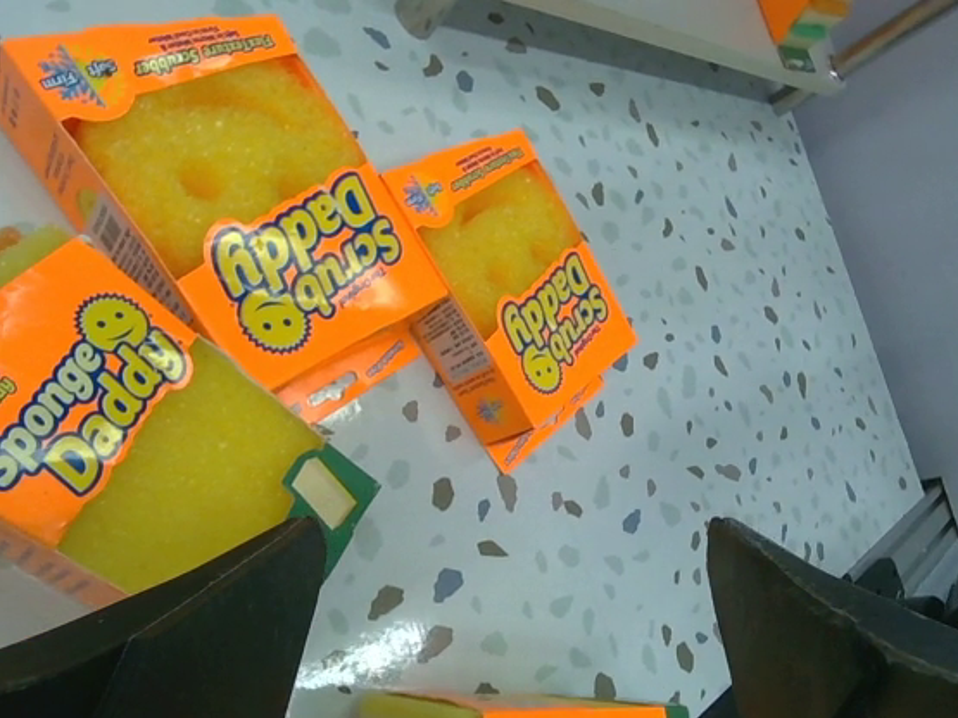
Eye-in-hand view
The left/right gap between the gripper fingers and the orange sponge pack located at x=190, y=145 measures 11.8cm to the left.
